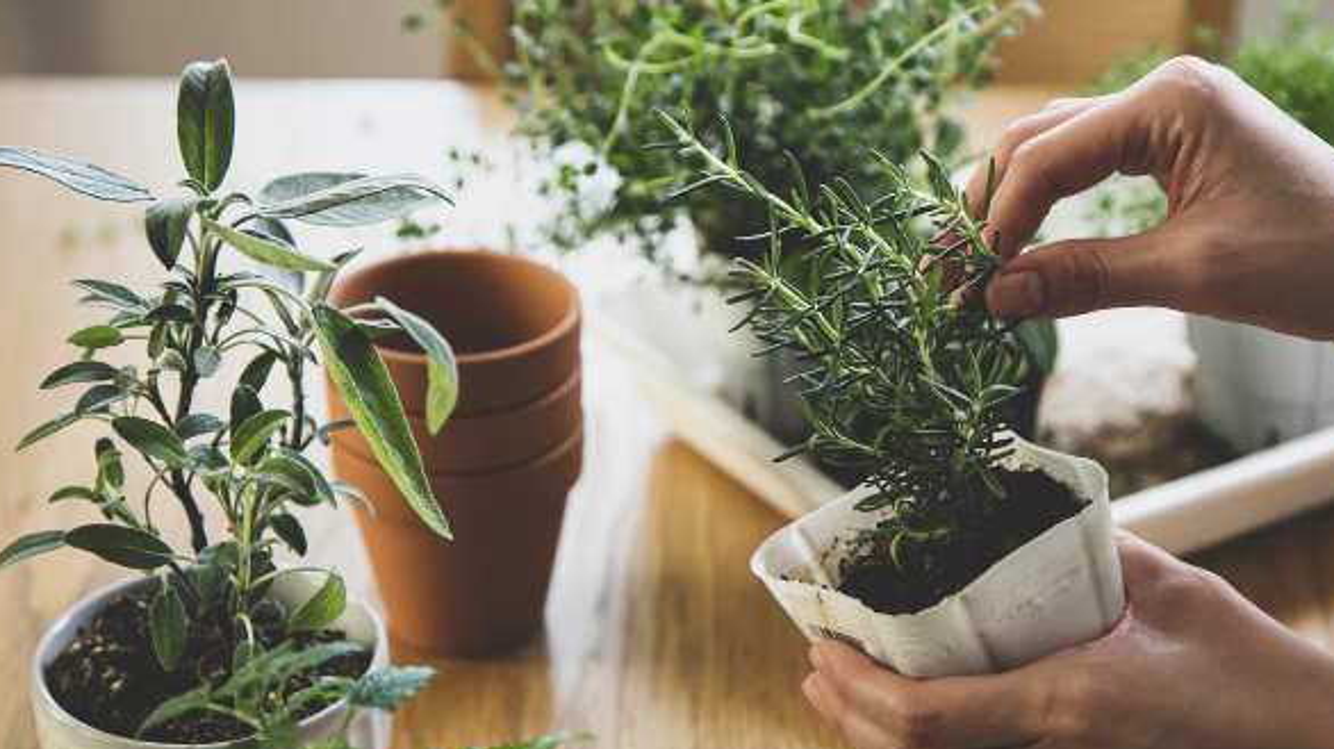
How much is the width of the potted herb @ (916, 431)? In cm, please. 9.3 cm.
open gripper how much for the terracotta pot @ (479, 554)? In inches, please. 2.9 in.
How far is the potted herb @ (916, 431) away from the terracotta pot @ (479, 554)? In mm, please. 212 mm.
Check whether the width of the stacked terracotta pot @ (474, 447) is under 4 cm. No.
